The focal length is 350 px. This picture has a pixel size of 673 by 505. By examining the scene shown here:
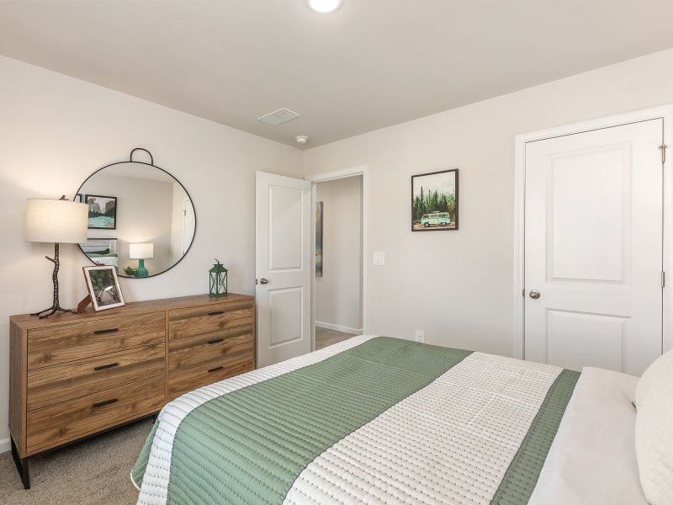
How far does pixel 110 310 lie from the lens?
2283 mm

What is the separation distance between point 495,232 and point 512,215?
18cm

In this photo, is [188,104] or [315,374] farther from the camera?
[188,104]

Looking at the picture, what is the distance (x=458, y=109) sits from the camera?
9.39ft

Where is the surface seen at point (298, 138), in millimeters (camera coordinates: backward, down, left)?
(-3566, -1175, 394)

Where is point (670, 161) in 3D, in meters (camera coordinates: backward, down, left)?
(-2.04, -0.54, -1.96)

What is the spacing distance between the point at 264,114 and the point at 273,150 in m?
0.74

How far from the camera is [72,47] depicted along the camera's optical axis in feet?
6.62

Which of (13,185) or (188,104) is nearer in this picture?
(13,185)

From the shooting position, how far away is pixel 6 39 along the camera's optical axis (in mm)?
1939

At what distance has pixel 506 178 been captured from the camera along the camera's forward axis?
103 inches

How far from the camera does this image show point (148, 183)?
2.74 meters

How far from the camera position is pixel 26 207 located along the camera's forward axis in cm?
218

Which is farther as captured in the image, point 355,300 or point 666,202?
point 355,300

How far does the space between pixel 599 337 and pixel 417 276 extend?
1.35m

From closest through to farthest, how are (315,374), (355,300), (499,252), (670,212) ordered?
(315,374) < (670,212) < (499,252) < (355,300)

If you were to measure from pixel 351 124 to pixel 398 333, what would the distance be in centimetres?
200

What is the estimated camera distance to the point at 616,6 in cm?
167

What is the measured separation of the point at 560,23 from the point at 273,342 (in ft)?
10.7

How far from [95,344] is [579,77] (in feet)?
11.5

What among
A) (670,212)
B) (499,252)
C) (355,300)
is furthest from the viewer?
(355,300)

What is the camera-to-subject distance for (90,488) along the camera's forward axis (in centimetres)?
181

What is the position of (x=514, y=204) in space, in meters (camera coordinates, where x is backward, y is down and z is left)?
(-2.57, -0.36, -1.32)
